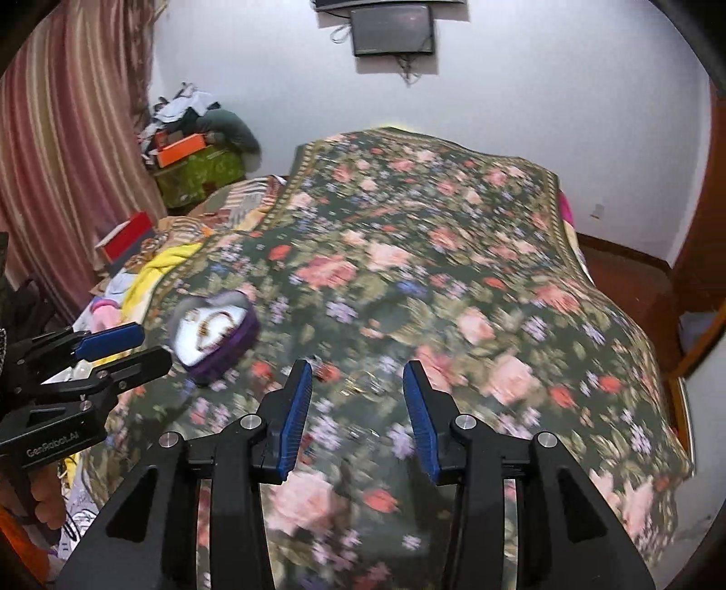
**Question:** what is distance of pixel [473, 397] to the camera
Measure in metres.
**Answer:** Roughly 0.188 metres.

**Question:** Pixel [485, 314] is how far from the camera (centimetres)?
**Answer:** Roughly 24.5 centimetres.

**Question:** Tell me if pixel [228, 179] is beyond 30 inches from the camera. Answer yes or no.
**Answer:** Yes.

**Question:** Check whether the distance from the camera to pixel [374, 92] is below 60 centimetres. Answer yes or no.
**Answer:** No.

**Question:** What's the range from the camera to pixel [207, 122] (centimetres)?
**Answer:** Roughly 117.1 centimetres.

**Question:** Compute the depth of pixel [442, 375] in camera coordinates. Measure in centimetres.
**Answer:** Roughly 22.2 centimetres.

